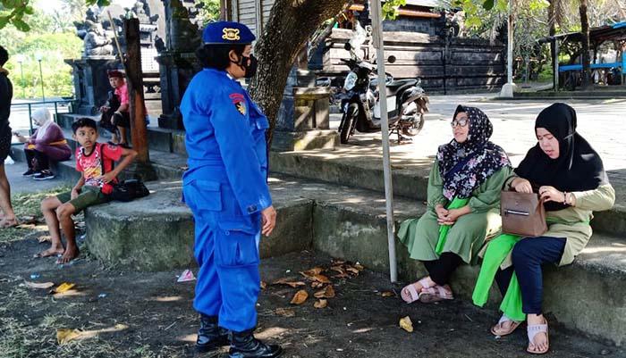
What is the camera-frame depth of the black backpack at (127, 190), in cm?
527.0
